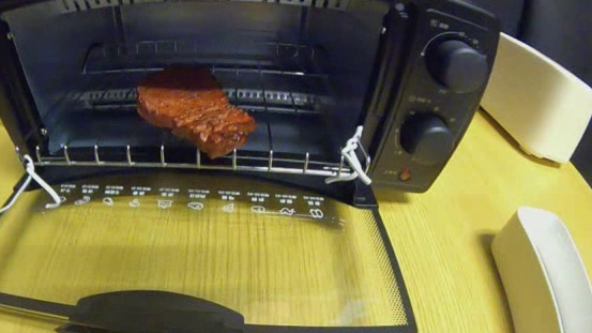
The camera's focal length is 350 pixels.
<question>From the black toaster oven at column 439, row 101, how far is the spot at column 483, row 211, in cm? Just the number.</question>
<answer>15.2</answer>
<question>What distance is there between the spot at column 454, row 315 and the spot at column 61, row 178, in cm? Just the number.</question>
<answer>30.2</answer>
<question>What's the straight distance from the spot at column 451, row 309 over to the spot at column 364, row 142, in cm? Just the number.</question>
<answer>14.0</answer>
<question>The black toaster oven at column 439, row 101 and the spot at column 483, row 211: which is further from the camera?</question>
<answer>spot at column 483, row 211</answer>
<question>Given 30 centimetres, is the spot at column 364, row 142 nearer the camera than that?</question>
<answer>yep</answer>
<question>How far away does the spot at column 61, row 178 sit from the point where this was shot, in cm? Just the number.</question>
<answer>21.8</answer>
